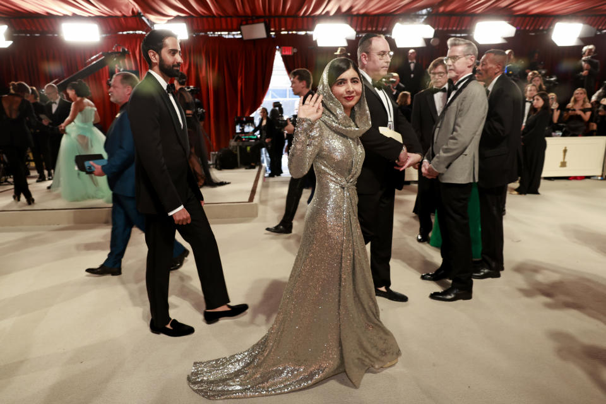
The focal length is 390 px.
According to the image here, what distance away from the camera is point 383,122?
86.0 inches

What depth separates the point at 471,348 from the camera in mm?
2031

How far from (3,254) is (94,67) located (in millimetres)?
4842

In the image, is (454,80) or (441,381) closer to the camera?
(441,381)

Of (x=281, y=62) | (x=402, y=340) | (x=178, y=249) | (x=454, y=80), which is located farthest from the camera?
(x=281, y=62)

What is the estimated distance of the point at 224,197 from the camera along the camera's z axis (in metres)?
5.10

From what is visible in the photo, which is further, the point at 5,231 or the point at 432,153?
the point at 5,231

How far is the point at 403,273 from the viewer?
120 inches

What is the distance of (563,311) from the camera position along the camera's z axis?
2.43 meters

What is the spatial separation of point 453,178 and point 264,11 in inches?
284

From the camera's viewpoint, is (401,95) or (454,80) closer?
(454,80)

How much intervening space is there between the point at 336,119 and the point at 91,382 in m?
1.63

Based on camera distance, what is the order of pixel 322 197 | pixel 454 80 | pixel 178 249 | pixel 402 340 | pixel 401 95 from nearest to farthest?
1. pixel 322 197
2. pixel 402 340
3. pixel 454 80
4. pixel 178 249
5. pixel 401 95

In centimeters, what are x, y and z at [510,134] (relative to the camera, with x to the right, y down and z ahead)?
(149, -49, 279)

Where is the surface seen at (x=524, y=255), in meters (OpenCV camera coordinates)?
(1.94, 0.47, 3.40)

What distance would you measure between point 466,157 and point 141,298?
2.35 metres

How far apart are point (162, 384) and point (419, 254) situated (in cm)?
242

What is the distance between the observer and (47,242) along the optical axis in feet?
12.9

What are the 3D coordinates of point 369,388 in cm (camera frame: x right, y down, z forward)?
(29, 82, 172)

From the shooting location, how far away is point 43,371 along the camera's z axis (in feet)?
6.21

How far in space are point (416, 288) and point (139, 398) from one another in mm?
1882

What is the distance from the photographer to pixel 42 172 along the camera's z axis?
6887 mm

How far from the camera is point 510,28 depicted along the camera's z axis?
28.4 feet
